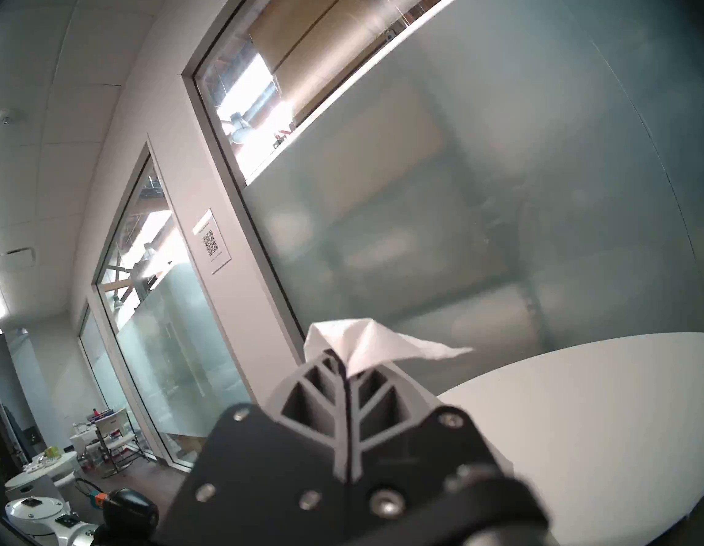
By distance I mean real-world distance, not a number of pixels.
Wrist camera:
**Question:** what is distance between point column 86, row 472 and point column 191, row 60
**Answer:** 654.9 cm

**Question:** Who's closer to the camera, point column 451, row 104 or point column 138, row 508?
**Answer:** Point column 138, row 508

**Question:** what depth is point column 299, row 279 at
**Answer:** 133.0 cm

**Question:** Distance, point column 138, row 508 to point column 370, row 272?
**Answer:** 99.1 cm

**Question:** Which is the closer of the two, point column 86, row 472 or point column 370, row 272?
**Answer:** Point column 370, row 272

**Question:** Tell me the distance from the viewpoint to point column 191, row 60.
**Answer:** 127.4 cm

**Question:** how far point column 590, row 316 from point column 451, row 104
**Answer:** 72.1 cm

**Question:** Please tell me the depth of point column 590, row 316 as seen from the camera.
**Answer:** 75.6 cm

